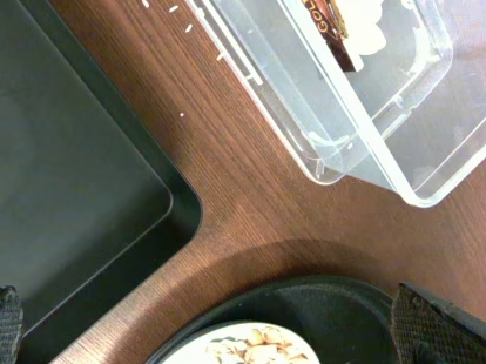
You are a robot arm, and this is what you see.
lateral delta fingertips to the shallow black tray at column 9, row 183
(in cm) left 13.0 centimeters
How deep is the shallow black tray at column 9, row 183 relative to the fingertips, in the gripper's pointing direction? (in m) 0.148 meters
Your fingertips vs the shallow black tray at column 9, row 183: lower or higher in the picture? lower
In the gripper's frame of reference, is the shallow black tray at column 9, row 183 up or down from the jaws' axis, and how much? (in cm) down 4.4 centimeters
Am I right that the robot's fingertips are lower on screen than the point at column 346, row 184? yes
